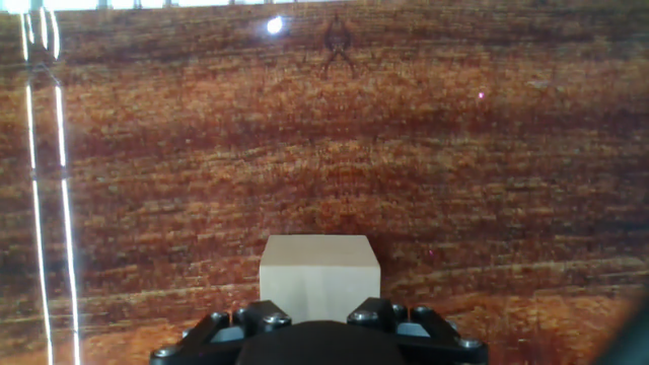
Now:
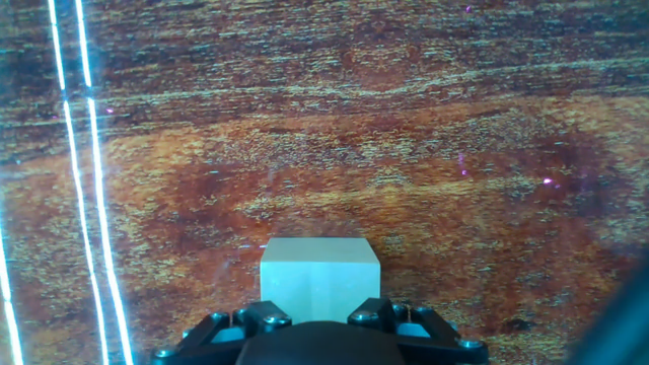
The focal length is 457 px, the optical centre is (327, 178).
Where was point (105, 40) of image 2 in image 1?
[88, 243]
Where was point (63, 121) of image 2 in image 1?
[42, 318]
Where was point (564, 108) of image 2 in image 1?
[526, 309]
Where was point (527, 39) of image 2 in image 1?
[490, 242]
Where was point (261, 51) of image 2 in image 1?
[237, 252]
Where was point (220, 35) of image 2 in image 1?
[198, 238]
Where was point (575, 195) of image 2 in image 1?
out of view
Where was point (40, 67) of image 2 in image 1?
[23, 267]
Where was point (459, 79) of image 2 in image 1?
[426, 280]
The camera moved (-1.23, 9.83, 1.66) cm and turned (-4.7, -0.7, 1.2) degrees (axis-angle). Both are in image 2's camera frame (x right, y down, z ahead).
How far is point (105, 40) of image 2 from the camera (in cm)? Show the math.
In image 1: (88, 243)
Lens distortion: small
Without the rotation = (88, 243) rotated by (4.7, 0.7, -1.2) degrees = (98, 210)
Parallax in y = 210 - 40 = 170 px
Pixels from centre = 210 - 178 = 32 px
Depth = (focal length × move down - pixels from centre × move ahead) / parallax = (457 × 9.83 - 32 × 1.66) / 170 = (4492.31 - 53.12) / 170 = 4439.19 / 170 = 26.1 cm
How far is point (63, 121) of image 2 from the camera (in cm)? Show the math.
In image 1: (42, 318)
Lens distortion: small
Without the rotation = (42, 318) rotated by (4.7, 0.7, -1.2) degrees = (58, 283)
Parallax in y = 283 - 121 = 162 px
Pixels from centre = 283 - 178 = 105 px
Depth = (focal length × move down - pixels from centre × move ahead) / parallax = (457 × 9.83 - 105 × 1.66) / 162 = (4492.31 - 174.3) / 162 = 4318.01 / 162 = 26.7 cm
